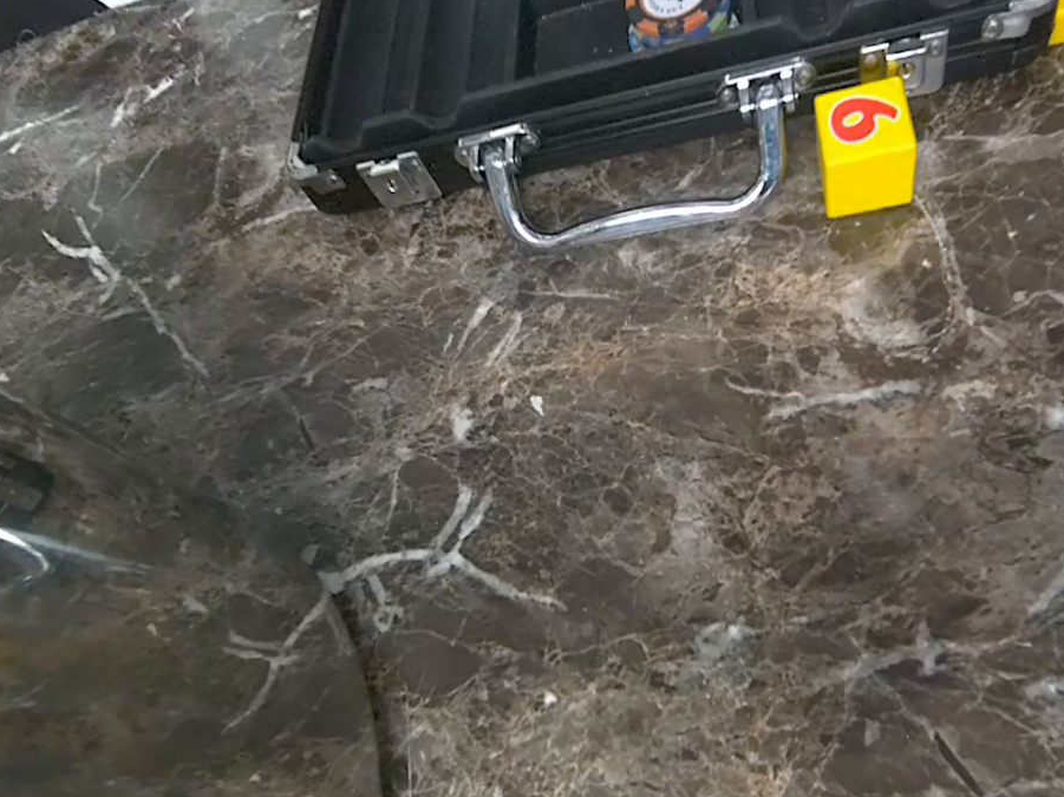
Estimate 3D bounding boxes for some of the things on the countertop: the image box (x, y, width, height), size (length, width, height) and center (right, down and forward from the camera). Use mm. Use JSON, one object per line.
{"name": "yellow block", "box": [815, 77, 101, 140], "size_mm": [28, 27, 35], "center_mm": [110, -74, 256]}

